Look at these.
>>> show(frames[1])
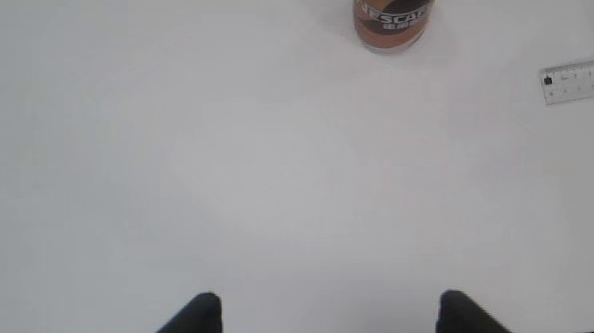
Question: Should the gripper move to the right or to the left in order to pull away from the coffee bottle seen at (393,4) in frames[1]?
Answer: left

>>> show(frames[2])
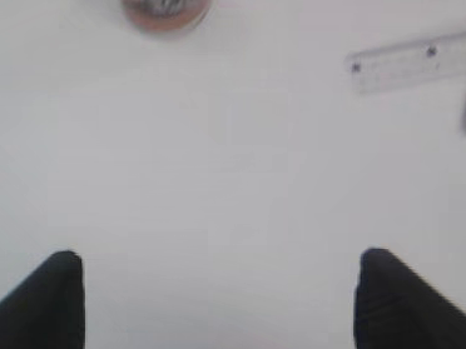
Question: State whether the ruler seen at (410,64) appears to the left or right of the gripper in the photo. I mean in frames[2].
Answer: right

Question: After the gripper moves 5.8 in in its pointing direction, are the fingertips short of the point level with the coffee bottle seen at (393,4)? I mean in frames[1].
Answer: yes

